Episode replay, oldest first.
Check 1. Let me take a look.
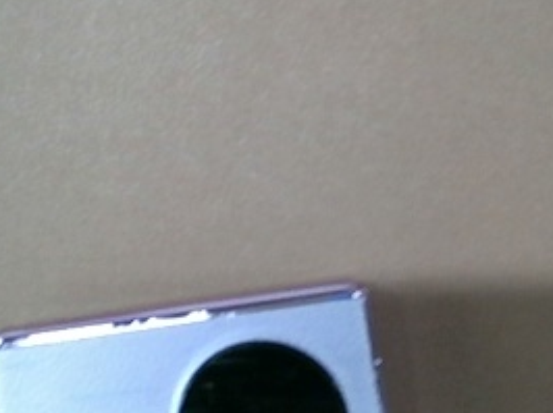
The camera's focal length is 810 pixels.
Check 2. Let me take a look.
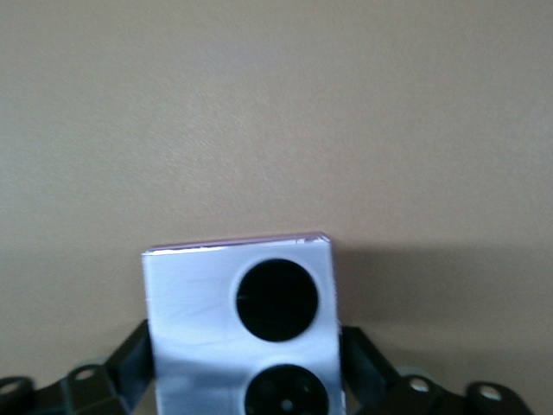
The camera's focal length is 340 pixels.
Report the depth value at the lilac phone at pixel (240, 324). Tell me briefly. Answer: Looks like 13 centimetres.
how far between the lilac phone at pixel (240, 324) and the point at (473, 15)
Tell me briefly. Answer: It's about 16 centimetres.
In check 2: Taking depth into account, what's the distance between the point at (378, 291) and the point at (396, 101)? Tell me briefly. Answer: Just about 8 centimetres.
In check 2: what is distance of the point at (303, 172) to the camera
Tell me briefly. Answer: The point at (303, 172) sits about 15 centimetres away.
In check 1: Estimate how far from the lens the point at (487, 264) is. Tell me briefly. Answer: 16 centimetres or so.
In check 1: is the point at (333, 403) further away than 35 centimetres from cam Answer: No
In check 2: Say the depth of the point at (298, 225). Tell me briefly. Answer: Maybe 15 centimetres.
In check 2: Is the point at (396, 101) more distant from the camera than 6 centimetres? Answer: Yes
